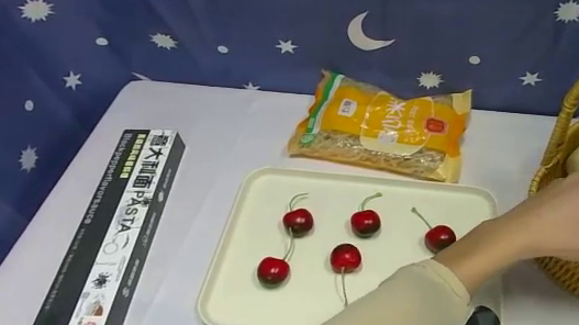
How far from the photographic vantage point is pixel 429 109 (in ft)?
2.149

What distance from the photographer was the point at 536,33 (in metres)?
0.580

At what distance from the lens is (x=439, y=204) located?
595mm

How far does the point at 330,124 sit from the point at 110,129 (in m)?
0.287

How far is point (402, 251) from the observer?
569mm

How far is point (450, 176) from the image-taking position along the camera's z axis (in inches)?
24.10

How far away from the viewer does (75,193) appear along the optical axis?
0.650m

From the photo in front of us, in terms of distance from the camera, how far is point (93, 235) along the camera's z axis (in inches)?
23.13

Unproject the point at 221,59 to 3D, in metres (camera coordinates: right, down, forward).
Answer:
(-0.090, -0.156, 0.734)

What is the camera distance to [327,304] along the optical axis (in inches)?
21.36

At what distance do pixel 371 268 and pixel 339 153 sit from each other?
17.0cm

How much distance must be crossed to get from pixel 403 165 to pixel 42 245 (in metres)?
0.410

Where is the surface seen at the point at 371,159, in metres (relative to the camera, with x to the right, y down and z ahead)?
(0.101, -0.005, 0.642)

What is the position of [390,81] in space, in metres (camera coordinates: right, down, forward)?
(0.140, -0.126, 0.716)

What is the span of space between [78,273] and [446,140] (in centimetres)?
43.3

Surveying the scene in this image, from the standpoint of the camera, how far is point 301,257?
579mm

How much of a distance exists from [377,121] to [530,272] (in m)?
0.264
